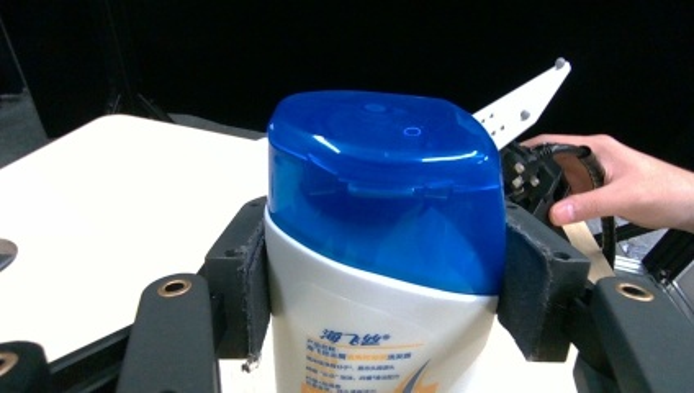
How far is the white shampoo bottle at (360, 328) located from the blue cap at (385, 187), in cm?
About 3.0 cm.

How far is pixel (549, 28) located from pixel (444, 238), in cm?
About 85.3 cm.

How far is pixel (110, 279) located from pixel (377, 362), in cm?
About 25.9 cm.

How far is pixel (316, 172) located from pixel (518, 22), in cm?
About 84.7 cm.

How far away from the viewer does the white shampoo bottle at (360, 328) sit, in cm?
About 7.3 cm.

